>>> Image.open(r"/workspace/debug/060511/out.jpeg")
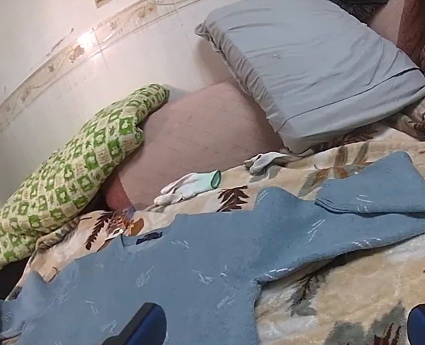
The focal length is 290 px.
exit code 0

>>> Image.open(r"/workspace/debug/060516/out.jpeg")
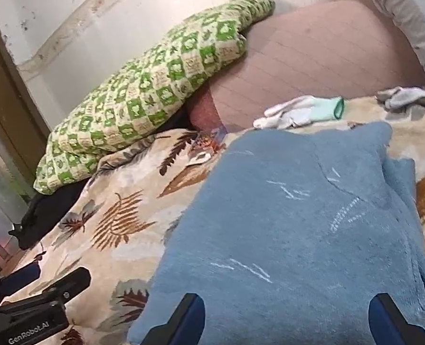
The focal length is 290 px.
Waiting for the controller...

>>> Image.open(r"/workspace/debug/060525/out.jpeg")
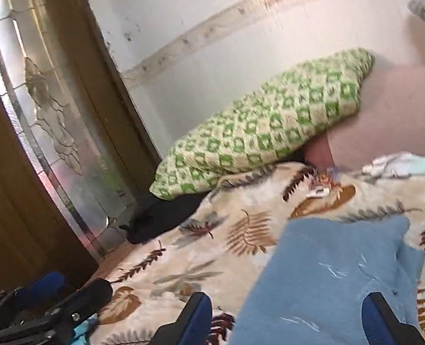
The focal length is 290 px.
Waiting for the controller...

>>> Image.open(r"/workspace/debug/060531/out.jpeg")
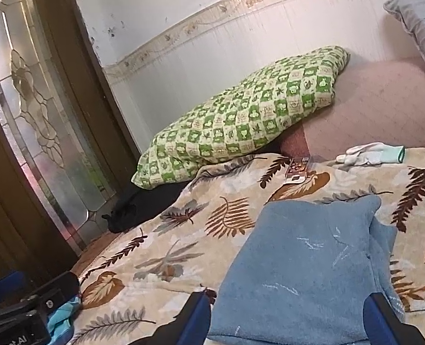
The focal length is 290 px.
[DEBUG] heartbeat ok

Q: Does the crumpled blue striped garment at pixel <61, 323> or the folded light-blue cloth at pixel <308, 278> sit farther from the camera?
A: crumpled blue striped garment
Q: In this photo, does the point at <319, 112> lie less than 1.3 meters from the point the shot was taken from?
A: Yes
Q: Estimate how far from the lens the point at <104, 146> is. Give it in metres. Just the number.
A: 1.392
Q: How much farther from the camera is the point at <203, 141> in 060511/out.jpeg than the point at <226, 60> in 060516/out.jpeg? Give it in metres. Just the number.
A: 0.156
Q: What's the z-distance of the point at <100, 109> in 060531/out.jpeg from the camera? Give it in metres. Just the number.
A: 1.392
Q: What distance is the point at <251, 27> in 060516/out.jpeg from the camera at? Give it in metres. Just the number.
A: 0.616
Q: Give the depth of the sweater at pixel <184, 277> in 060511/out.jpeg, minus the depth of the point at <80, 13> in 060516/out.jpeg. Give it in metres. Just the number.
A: -0.571
